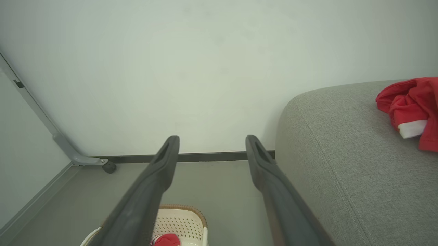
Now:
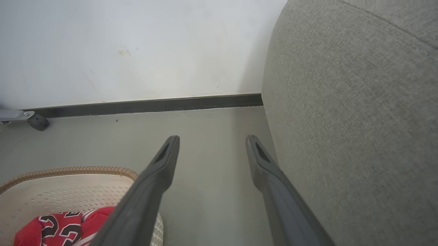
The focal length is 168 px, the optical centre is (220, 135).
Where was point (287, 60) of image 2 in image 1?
[286, 145]
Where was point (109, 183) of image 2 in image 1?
[176, 216]
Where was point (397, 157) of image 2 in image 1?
[318, 207]
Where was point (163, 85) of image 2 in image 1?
[203, 144]
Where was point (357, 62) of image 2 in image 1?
[310, 164]
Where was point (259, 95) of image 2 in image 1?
[274, 151]
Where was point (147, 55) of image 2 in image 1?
[196, 126]
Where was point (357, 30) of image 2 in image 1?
[311, 148]
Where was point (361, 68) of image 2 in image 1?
[311, 167]
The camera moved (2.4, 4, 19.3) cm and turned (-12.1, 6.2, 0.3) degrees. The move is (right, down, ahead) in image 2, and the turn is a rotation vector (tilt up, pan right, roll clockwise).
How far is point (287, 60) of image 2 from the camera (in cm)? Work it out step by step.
Match in image 1: (286, 145)
Lens distortion: small
With the camera's turn undone = (286, 145) rotated by (12.1, -6.2, -0.3) degrees = (266, 109)
Parallax in y = 109 - 60 = 49 px
Pixels from centre = 109 - 135 = -26 px
Depth = (focal length * move down - pixels from centre * move ahead) / parallax = (168 * 4 - (-26) * 19.3) / 49 = (672 - (-501.8)) / 49 = 1173.8 / 49 = 24.0 cm
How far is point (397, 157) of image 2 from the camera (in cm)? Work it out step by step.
Match in image 1: (318, 207)
Lens distortion: too large to triangulate
Depth by eye: about 8.6 cm
